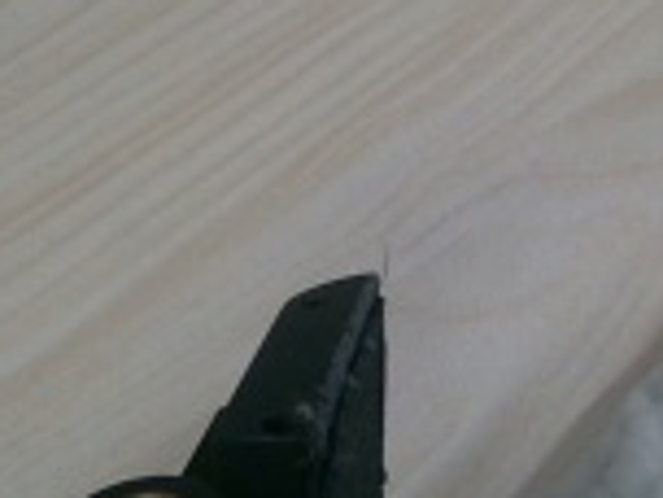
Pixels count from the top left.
Question: is the spot at <333, 460> closer than 11 cm to the camera
(Y/N)
Answer: Y.

Question: Quick one: the spot at <58, 495> nearer the lens than the spot at <346, 102>? (Y/N)
Answer: Y.

Question: Report the point-to-point distance between the spot at <455, 452> and the spot at <346, 102>.
Answer: Around 7.7 cm.

